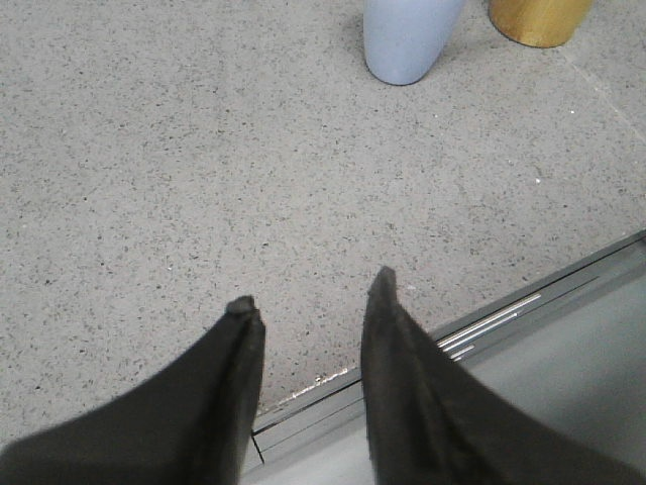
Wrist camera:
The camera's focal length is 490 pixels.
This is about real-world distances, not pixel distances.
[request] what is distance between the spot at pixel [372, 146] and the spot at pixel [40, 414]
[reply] roughly 27.8cm
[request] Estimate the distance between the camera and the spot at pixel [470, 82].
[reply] roughly 42.4cm
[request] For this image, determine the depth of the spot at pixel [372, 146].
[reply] roughly 38.4cm
